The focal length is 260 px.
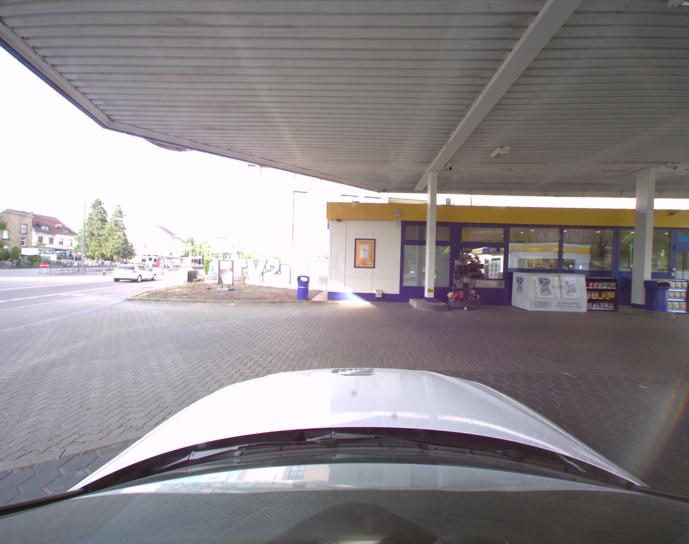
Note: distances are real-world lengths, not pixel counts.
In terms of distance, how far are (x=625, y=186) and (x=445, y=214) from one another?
24.3 ft

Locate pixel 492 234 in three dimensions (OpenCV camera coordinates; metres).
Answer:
(6.56, -1.61, 11.82)

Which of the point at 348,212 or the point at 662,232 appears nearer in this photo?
the point at 348,212

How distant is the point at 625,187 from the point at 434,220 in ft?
27.7

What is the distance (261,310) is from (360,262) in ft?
12.3

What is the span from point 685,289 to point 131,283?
31.5 meters

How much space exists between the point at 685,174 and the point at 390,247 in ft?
33.1

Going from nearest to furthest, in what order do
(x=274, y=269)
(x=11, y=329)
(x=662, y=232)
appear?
(x=11, y=329), (x=662, y=232), (x=274, y=269)

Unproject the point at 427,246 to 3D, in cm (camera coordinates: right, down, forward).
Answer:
(258, -78, 854)

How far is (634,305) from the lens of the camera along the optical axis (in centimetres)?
840

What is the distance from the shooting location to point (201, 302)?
986 centimetres

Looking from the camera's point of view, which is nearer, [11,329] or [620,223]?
[11,329]

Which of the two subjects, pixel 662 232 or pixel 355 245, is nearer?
pixel 355 245

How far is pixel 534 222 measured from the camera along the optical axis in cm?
906

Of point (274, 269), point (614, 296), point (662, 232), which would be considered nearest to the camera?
point (614, 296)

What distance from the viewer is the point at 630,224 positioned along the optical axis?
8942mm

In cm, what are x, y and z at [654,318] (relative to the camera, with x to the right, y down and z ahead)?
(887, 138, 750)

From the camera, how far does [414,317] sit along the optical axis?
7126mm

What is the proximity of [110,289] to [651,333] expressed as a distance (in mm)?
24401

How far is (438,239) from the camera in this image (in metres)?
9.31

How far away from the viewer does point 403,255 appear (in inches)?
368

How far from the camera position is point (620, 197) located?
10.5 m

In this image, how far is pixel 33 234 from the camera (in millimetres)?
61962
